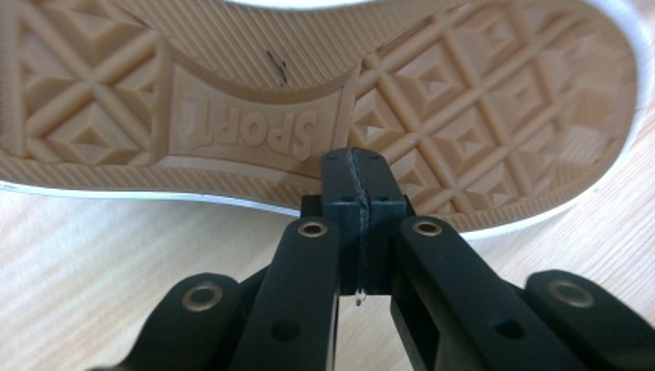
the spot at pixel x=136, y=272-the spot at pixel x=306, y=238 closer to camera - The spot at pixel x=306, y=238.
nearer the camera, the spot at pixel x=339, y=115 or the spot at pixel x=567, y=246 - The spot at pixel x=339, y=115.
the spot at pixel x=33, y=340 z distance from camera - 15.0 cm.
